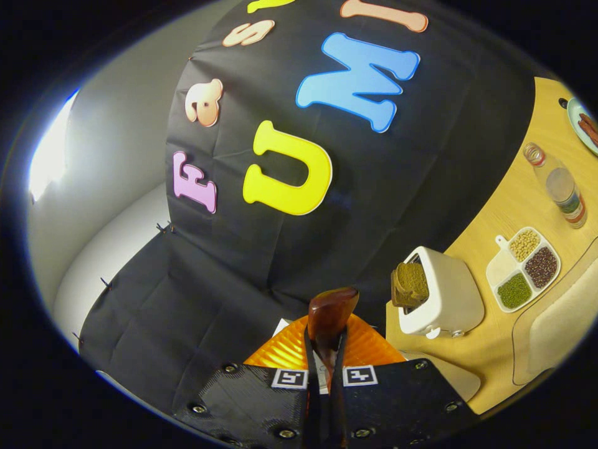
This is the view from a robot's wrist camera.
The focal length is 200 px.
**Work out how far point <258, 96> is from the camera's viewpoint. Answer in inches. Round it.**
Looks like 22 inches.

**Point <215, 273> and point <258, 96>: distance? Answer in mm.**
Straight line: 830 millimetres.

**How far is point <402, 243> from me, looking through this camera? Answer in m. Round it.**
It's roughly 0.62 metres from the lens.

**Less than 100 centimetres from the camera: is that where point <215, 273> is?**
yes

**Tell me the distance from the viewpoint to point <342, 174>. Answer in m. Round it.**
0.59 metres from the camera.

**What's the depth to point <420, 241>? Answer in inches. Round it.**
That's 23 inches.

